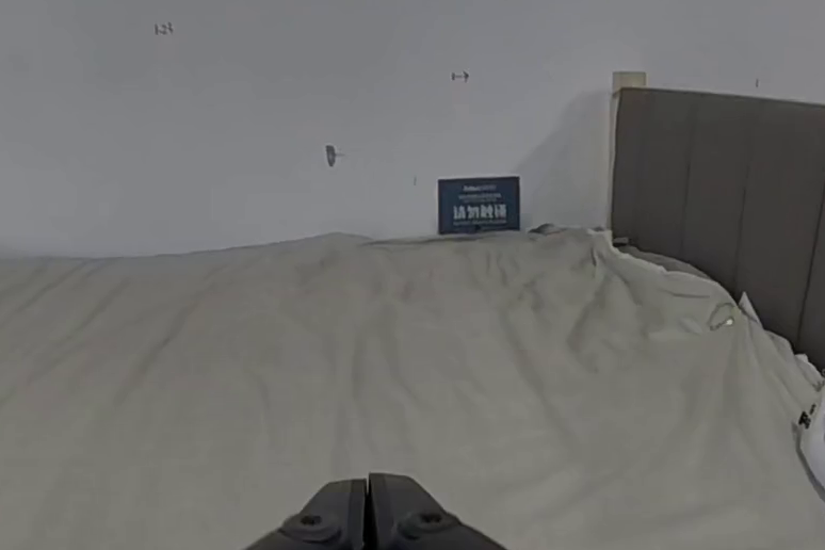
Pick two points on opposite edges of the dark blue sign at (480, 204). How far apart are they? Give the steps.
True size ≈ 17.4 cm
Endpoints: (438, 207), (518, 203)
Size in pixels = √((518 − 438)² + (207 − 203)²) = 80 px
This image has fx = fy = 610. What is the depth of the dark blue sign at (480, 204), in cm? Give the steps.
Distance = focal length × true size ÷ size in pixels = 610 × 17.4 ÷ 80 = 132.7 cm
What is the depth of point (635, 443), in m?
0.496
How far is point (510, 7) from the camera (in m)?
1.189
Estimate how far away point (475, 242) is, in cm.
114.4
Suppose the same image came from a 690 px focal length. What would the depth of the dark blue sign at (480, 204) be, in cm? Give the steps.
Distance = focal length × true size ÷ size in pixels = 690 × 17.4 ÷ 80 = 150.1 cm
